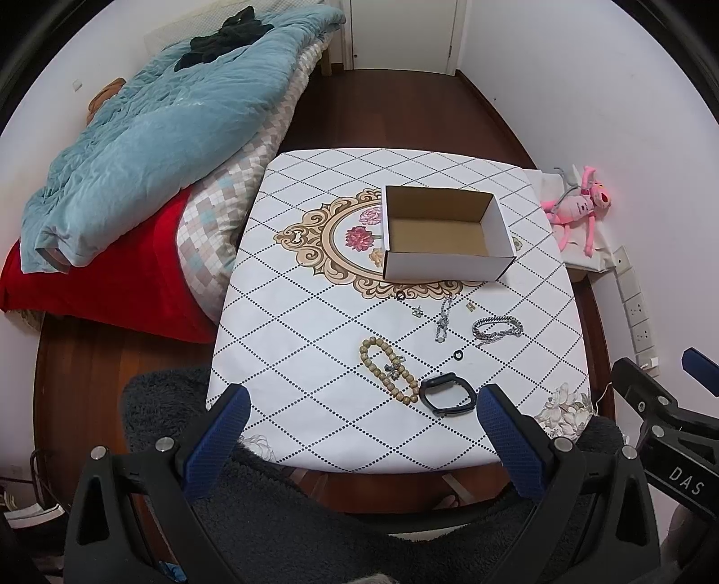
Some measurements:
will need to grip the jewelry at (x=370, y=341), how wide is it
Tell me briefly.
Width-wise, the jewelry at (x=370, y=341) comes in at 3.9 centimeters.

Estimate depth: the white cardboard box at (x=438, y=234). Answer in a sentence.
The image puts the white cardboard box at (x=438, y=234) at a depth of 41.1 centimeters.

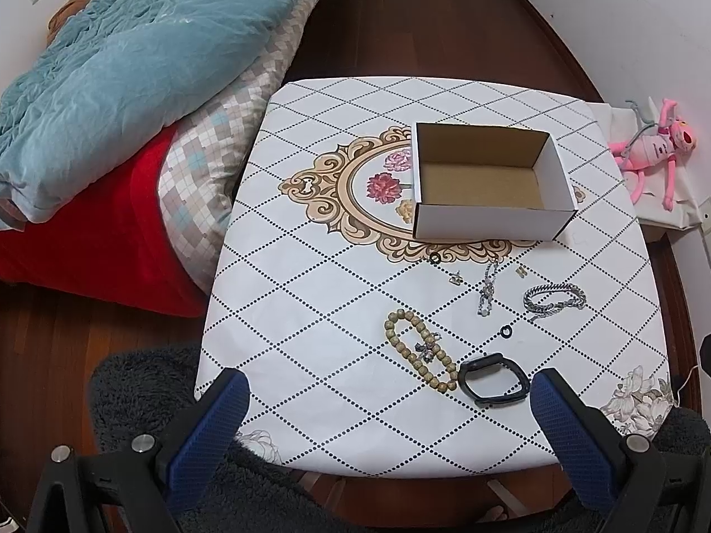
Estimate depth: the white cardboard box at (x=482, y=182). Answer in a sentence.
The image puts the white cardboard box at (x=482, y=182) at a depth of 41.4 centimeters.

